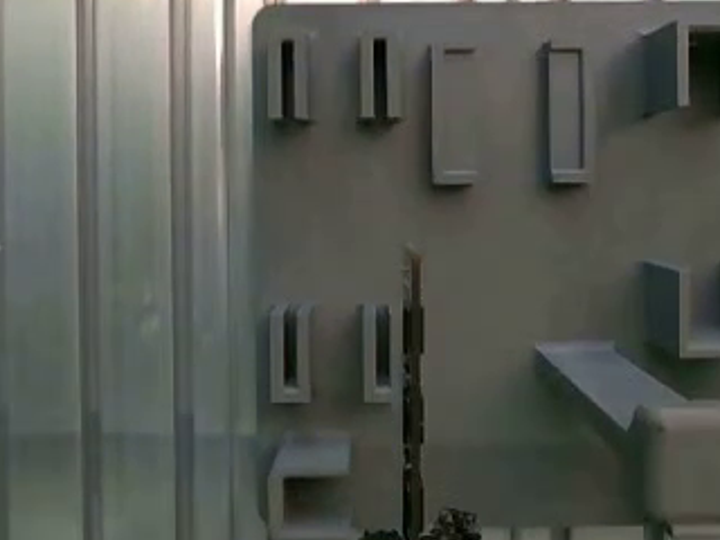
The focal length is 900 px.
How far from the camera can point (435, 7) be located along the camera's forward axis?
35.9cm

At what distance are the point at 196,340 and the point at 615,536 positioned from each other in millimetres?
194

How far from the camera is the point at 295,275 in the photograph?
36.8 centimetres

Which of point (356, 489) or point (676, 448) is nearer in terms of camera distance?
point (676, 448)

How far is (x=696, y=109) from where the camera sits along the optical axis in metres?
0.363

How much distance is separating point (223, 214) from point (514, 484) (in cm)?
16.4

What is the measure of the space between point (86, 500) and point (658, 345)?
0.247m

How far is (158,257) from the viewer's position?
14.70 inches

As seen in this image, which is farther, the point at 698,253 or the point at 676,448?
the point at 698,253

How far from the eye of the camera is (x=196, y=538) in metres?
0.384

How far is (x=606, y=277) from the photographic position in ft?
1.205

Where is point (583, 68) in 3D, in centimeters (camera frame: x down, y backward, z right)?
(-8.0, -34.9, 8.9)

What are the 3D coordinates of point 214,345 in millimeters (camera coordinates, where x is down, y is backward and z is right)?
(31, -377, -61)

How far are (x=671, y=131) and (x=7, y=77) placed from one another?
0.276 meters

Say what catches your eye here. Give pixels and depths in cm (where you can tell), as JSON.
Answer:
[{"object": "tray", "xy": [534, 300], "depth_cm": 36.9}, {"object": "ram", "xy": [412, 365]}]

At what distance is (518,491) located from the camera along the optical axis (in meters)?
0.378

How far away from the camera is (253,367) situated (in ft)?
1.239
